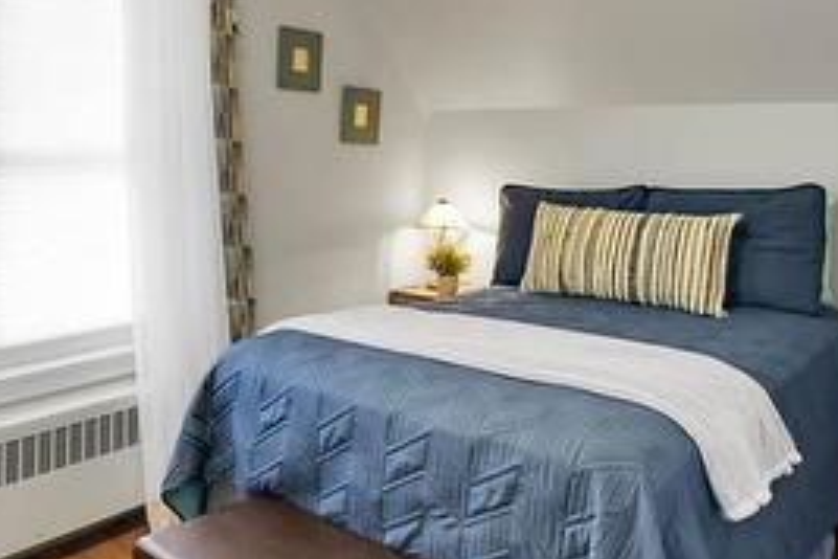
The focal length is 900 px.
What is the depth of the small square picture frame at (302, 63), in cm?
342.0
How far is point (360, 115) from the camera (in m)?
3.750
